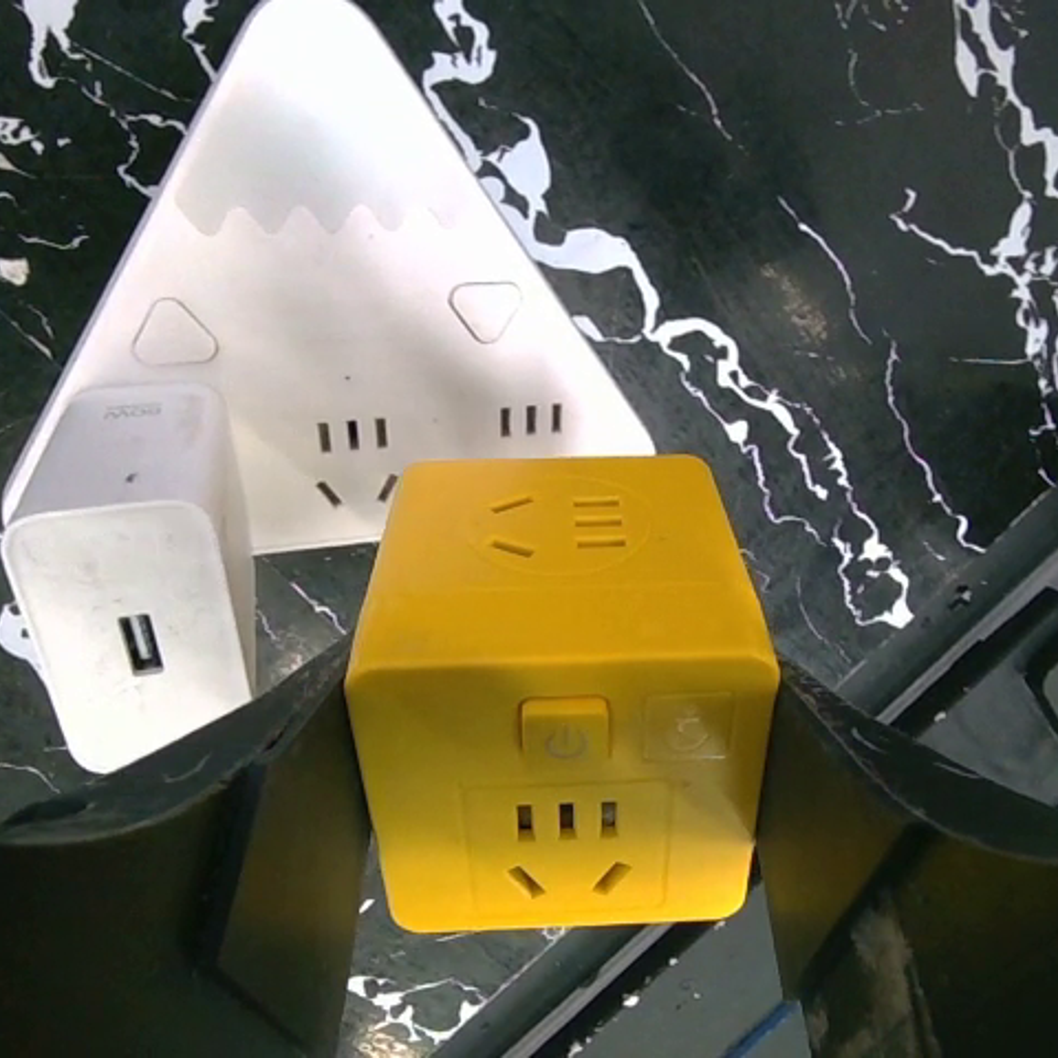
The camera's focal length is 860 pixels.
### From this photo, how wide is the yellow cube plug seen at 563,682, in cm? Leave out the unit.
5.7

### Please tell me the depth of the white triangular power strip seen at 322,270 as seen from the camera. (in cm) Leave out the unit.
17.7

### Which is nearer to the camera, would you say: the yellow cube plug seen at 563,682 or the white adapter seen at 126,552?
yellow cube plug

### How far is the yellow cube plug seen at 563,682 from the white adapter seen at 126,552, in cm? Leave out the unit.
7.5

